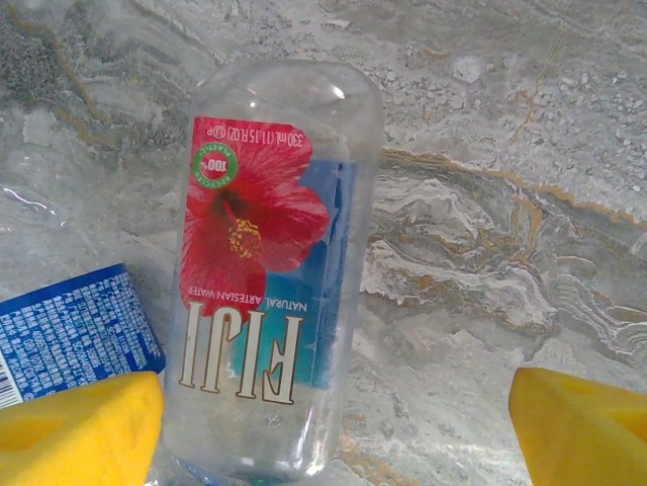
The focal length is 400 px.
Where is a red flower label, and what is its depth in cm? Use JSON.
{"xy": [224, 251], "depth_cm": 10.7}
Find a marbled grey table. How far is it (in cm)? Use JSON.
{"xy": [485, 201], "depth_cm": 15.5}
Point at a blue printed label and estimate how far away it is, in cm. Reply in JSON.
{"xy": [72, 334], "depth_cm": 11.7}
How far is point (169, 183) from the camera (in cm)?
16.1
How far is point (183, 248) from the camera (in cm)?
11.0
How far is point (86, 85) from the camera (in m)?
0.161
